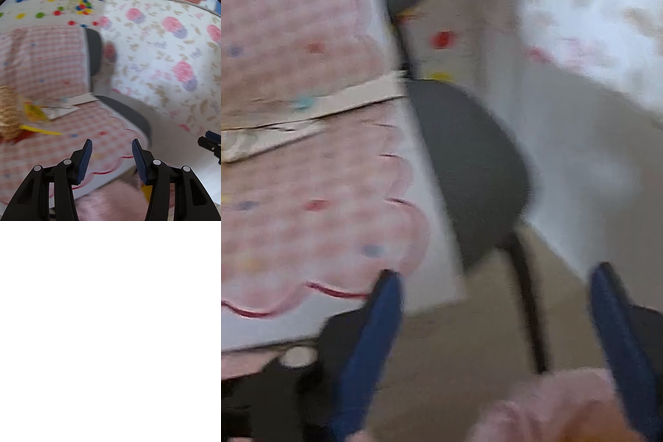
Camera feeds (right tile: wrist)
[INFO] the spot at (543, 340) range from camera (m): 0.390
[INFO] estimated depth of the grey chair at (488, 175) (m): 0.330
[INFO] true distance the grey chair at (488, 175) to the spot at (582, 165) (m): 0.386
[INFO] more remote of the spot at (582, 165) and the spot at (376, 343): spot at (582, 165)
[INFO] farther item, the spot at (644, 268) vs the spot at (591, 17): spot at (644, 268)
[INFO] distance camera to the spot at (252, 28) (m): 0.478
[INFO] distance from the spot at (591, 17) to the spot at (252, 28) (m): 0.471
